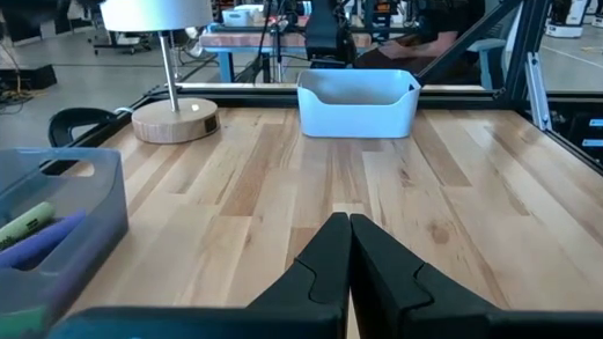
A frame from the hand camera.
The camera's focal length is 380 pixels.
Input: Tell me how far into the scene the surface at (468, 118) sits, measured from the camera. In cm, please.
Output: about 68.1 cm
Input: From the camera, how far is the surface at (543, 214) (cm)?
Output: about 40.0 cm
Input: how far is it the purple marker @ (21, 253) to the surface at (464, 279)
In cm, please.
Output: about 38.7 cm
Input: Which is closest to the camera between the surface at (119, 15) and the purple marker @ (21, 253)?
Output: the purple marker @ (21, 253)
Input: i need the depth for the surface at (346, 35)
In cm, please.
Output: about 68.5 cm
Input: The surface at (22, 278) vs the surface at (95, 79): is the first one farther from the camera? (yes/no)
Output: no
